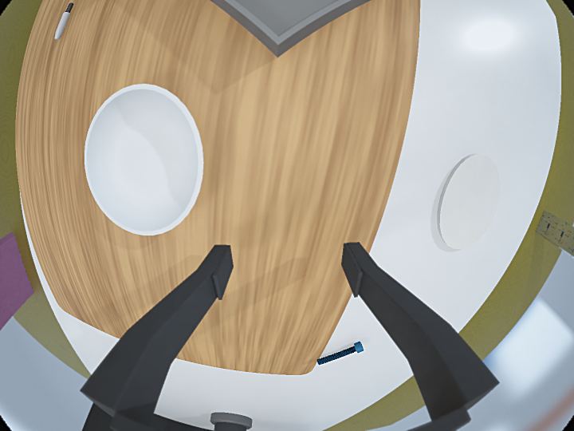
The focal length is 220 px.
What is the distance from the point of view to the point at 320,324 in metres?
0.185

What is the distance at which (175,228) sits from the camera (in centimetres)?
14.2

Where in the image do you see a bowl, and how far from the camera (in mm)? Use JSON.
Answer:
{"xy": [144, 160], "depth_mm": 119}

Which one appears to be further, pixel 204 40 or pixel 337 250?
pixel 337 250

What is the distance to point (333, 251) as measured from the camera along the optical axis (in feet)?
0.508

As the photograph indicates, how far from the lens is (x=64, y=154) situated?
112 mm

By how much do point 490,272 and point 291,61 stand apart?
0.318m

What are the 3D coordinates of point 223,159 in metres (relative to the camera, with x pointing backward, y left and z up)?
(-0.127, 0.039, 0.034)

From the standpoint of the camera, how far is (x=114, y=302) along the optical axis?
0.172 meters

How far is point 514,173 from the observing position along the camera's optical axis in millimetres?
137

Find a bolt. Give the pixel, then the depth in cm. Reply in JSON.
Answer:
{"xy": [342, 353], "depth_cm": 19.8}

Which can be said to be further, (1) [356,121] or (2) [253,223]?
(2) [253,223]

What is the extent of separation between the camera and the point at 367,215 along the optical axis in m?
0.145

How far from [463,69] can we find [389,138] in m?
0.100

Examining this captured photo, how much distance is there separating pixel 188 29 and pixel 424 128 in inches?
6.78

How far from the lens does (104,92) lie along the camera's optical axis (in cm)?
10.0

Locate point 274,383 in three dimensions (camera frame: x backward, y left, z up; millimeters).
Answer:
(-235, 17, -229)

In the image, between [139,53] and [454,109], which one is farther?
[454,109]

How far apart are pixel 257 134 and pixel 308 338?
0.623 feet
